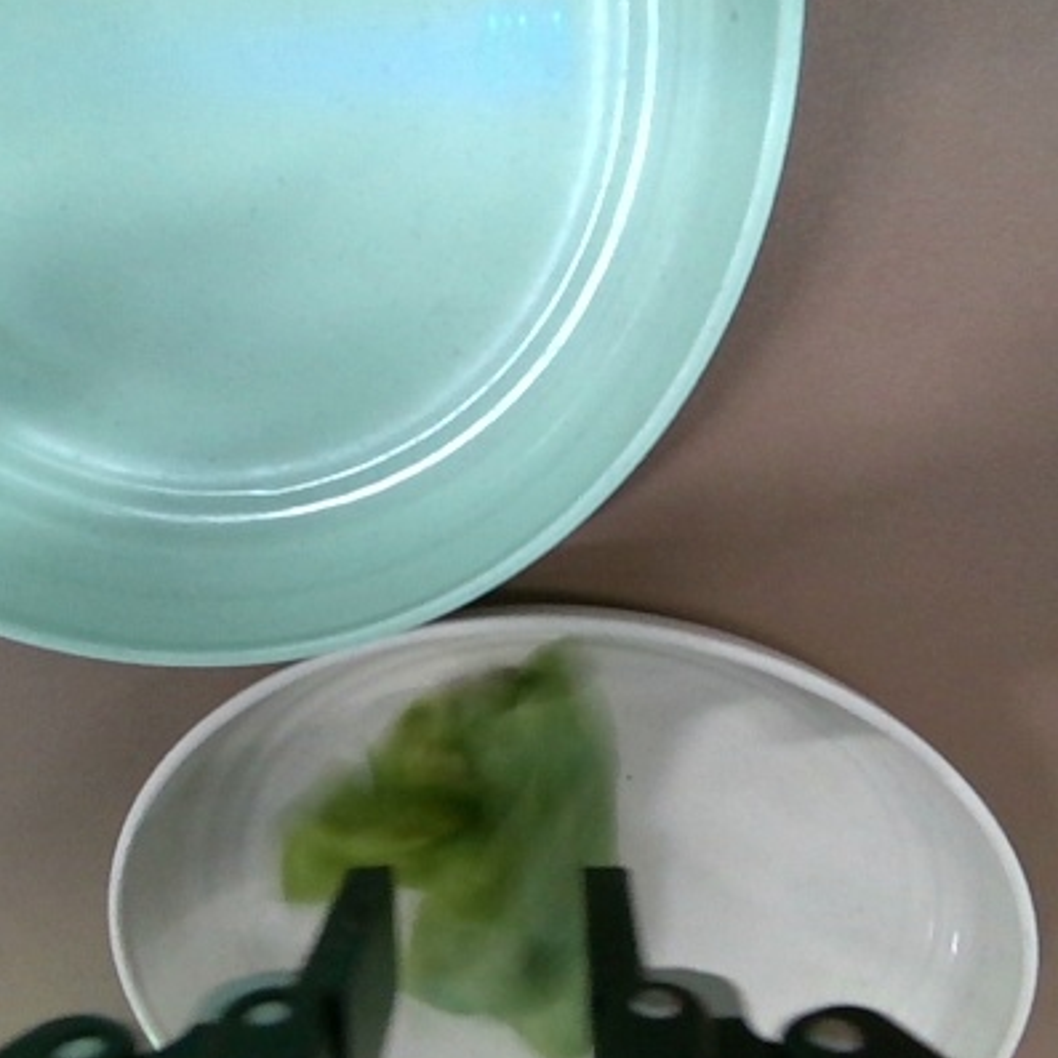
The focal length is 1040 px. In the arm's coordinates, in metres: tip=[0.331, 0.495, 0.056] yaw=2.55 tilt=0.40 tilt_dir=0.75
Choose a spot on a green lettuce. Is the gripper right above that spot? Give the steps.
Green lettuce: at (481, 832)
Going straight down, the gripper lands at: (509, 798)
Error right in the image: about -0.006 m
Error up in the image: about -0.006 m
Image right, in the arm's axes = (cos(yaw), sin(yaw)) = (cos(2.55), sin(2.55)) = (-0.830, 0.558)
Image up, in the arm's axes = (-sin(yaw), cos(yaw)) = (-0.558, -0.830)
Move = error right * image right + error up * image up = -0.006 * (-0.830, 0.558) + (-0.006) * (-0.558, -0.830) = (0.008, 0.002) m
New position = tip + move = (0.331, 0.495) + (0.008, 0.002) = (0.339, 0.497) m
Distance to move = sqrt(0.008^2 + 0.002^2) = 0.008 m
Lined up (within 0.02 m)? 0.008 < 0.02, so yes
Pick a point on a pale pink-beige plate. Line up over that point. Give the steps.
Pale pink-beige plate: at (846, 859)
Going straight down, the gripper lands at: (509, 798)
Error right in the image: about 0.066 m
Error up in the image: about -0.027 m
Image right, in the arm's axes = (cos(yaw), sin(yaw)) = (cos(2.55), sin(2.55)) = (-0.830, 0.558)
Image up, in the arm's axes = (-sin(yaw), cos(yaw)) = (-0.558, -0.830)
Move = error right * image right + error up * image up = 0.066 * (-0.830, 0.558) + (-0.027) * (-0.558, -0.830) = (-0.040, 0.059) m
New position = tip + move = (0.331, 0.495) + (-0.040, 0.059) = (0.291, 0.554) m
Distance to move = sqrt((-0.040)^2 + 0.059^2) = 0.071 m
Lined up before moving (within 0.02 m)? 0.071 >= 0.02, so no
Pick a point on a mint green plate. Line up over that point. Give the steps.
Mint green plate: at (230, 243)
Going straight down, the gripper lands at: (509, 798)
Error right in the image: about -0.044 m
Error up in the image: about 0.094 m
Image right, in the arm's axes = (cos(yaw), sin(yaw)) = (cos(2.55), sin(2.55)) = (-0.830, 0.558)
Image up, in the arm's axes = (-sin(yaw), cos(yaw)) = (-0.558, -0.830)
Move = error right * image right + error up * image up = -0.044 * (-0.830, 0.558) + 0.094 * (-0.558, -0.830) = (-0.016, -0.103) m
New position = tip + move = (0.331, 0.495) + (-0.016, -0.103) = (0.315, 0.392) m
Distance to move = sqrt((-0.016)^2 + (-0.103)^2) = 0.104 m
Lined up before moving (within 0.02 m)? 0.104 >= 0.02, so no
